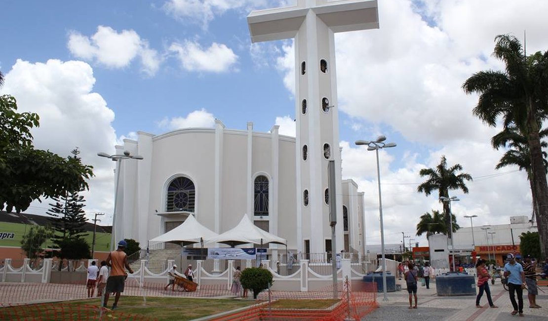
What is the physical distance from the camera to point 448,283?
18.3 metres

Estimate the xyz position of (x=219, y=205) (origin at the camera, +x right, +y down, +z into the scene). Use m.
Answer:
(-4.07, 3.37, 35.66)

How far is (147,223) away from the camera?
36750 millimetres

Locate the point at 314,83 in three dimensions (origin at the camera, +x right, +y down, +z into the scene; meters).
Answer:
(2.68, -5.05, 31.45)

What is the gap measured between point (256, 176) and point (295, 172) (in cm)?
316

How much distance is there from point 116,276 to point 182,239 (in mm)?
15054

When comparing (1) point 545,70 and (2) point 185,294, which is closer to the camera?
(2) point 185,294

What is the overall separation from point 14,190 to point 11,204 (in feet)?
1.40

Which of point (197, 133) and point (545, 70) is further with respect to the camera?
point (197, 133)

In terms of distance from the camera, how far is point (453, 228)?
230 ft

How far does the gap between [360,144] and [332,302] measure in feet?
31.2

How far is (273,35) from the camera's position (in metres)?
35.5

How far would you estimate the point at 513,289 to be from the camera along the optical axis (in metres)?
11.7

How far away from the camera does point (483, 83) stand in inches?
976

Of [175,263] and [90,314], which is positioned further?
[175,263]

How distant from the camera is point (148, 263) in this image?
101 feet

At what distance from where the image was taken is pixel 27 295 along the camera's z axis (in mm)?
17672

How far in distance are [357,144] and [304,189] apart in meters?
10.5

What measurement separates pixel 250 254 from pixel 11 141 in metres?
16.0

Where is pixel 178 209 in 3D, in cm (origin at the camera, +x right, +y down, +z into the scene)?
(-738, 380, 3697)

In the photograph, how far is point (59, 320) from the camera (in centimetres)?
906

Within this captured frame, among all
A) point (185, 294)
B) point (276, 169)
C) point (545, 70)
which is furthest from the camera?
point (276, 169)

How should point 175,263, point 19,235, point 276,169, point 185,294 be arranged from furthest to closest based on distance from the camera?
point 19,235 > point 276,169 > point 175,263 > point 185,294
